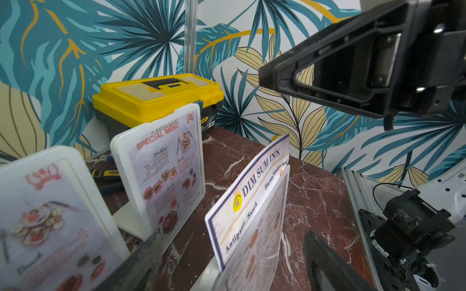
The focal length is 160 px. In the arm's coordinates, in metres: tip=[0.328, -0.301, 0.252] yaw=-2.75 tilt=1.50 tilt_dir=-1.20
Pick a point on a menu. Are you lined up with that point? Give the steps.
Menu: at (230, 217)
Where the gripper would land if lowered straight down: (226, 256)
Gap right in the picture ≈ -0.001 m
Gap up in the picture ≈ 0.017 m
Picture right, in the arm's axes = (cos(yaw), sin(yaw)) = (cos(-2.75), sin(-2.75)) = (-0.924, -0.382)
Picture up, in the arm's axes = (-sin(yaw), cos(yaw)) = (0.382, -0.924)
Move = gap right * picture right + gap up * picture up = -0.001 * (-0.924, -0.382) + 0.017 * (0.382, -0.924) = (0.007, -0.015) m
Goal = tip + move = (0.328, -0.301) + (0.007, -0.015) = (0.335, -0.316) m
Length of the move = sqrt(0.007^2 + (-0.015)^2) = 0.017 m
Lined up (within 0.02 m)? 0.017 < 0.02, so yes
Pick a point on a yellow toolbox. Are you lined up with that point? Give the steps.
Yellow toolbox: at (130, 103)
Where the gripper would land if lowered straight down: (226, 256)
Gap right in the picture ≈ -0.206 m
Gap up in the picture ≈ 0.281 m
Picture right, in the arm's axes = (cos(yaw), sin(yaw)) = (cos(-2.75), sin(-2.75)) = (-0.924, -0.382)
Picture up, in the arm's axes = (-sin(yaw), cos(yaw)) = (0.382, -0.924)
Move = gap right * picture right + gap up * picture up = -0.206 * (-0.924, -0.382) + 0.281 * (0.382, -0.924) = (0.298, -0.181) m
Goal = tip + move = (0.328, -0.301) + (0.298, -0.181) = (0.626, -0.482) m
Length of the move = sqrt(0.298^2 + (-0.181)^2) = 0.349 m
Lined up (within 0.02 m)? 0.349 >= 0.02, so no
